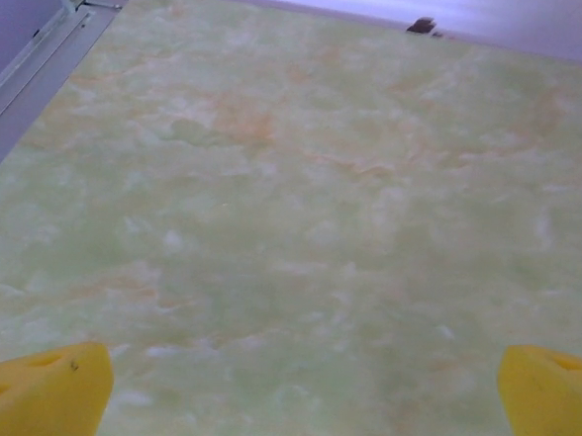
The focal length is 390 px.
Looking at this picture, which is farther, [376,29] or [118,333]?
[376,29]

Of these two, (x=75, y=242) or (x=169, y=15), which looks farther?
(x=169, y=15)

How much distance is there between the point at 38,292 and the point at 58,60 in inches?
10.02

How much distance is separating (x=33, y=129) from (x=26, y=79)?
0.102 meters

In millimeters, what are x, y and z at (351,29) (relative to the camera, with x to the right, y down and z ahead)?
(67, -207, 422)

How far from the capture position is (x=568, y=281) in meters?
0.262

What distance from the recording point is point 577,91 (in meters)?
0.399

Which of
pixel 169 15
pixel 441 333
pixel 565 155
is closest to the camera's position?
pixel 441 333

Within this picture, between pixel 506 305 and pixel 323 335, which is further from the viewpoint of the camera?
pixel 506 305

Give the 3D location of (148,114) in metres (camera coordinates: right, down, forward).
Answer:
(-0.114, -0.084, 0.314)

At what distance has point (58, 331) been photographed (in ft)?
0.691

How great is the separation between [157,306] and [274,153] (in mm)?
143

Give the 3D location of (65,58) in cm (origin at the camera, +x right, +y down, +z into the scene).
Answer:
(-21.5, -15.2, 37.3)

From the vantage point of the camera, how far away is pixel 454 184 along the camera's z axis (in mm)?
304

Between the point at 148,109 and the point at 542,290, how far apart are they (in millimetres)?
322

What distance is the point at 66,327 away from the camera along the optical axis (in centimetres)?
21.3

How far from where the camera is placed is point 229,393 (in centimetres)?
20.2

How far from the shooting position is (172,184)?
0.276 metres

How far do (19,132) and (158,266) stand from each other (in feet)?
0.589

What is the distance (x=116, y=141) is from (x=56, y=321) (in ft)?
0.457

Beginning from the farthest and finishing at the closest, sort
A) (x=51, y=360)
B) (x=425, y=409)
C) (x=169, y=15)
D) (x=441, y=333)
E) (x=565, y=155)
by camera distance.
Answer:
(x=169, y=15) > (x=565, y=155) > (x=441, y=333) > (x=425, y=409) > (x=51, y=360)

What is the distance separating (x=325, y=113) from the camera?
0.337 m

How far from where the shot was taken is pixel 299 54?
0.384m
